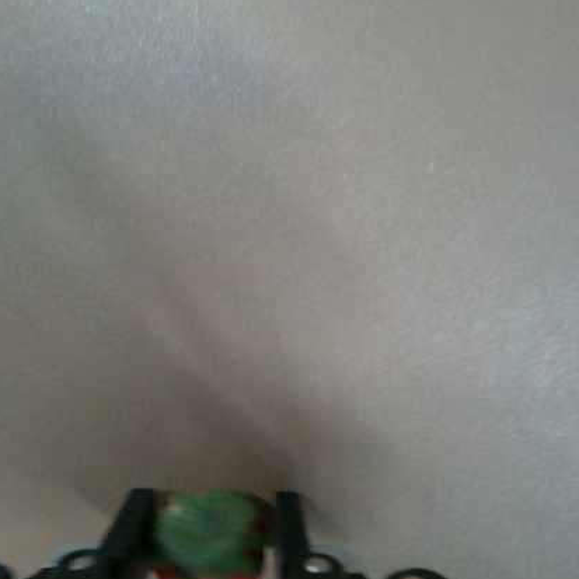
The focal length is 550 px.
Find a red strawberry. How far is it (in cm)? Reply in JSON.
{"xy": [209, 533], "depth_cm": 13.6}
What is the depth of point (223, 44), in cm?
13.4
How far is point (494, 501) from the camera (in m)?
0.146
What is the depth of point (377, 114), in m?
0.133
